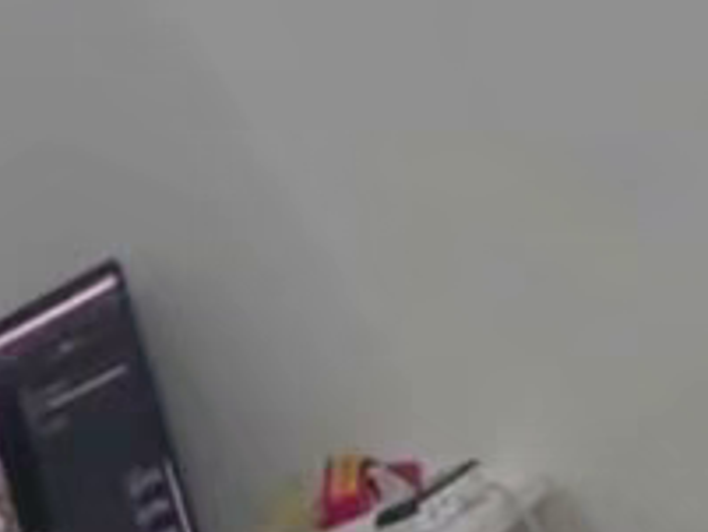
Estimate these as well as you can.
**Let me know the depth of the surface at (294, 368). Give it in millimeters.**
Maybe 826 millimeters.

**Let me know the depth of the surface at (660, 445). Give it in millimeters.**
Maybe 703 millimeters.

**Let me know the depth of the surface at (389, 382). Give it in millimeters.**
Maybe 791 millimeters.

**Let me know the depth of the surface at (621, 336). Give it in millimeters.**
Maybe 707 millimeters.

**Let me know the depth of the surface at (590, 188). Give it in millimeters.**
Maybe 706 millimeters.

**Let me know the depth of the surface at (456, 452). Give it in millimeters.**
Maybe 773 millimeters.

